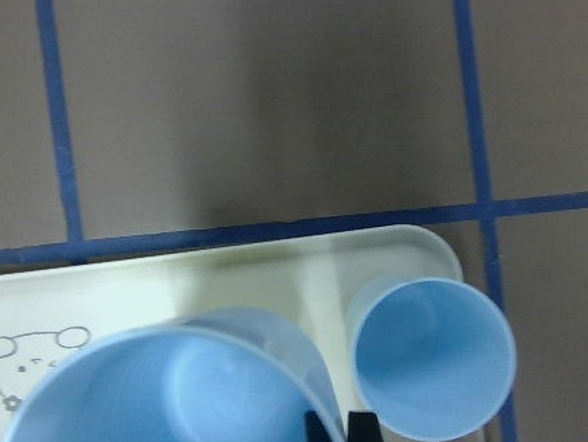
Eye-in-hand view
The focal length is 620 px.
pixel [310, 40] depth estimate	36 cm
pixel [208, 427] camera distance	22 cm
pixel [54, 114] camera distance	35 cm
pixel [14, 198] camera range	35 cm
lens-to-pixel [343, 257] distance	36 cm
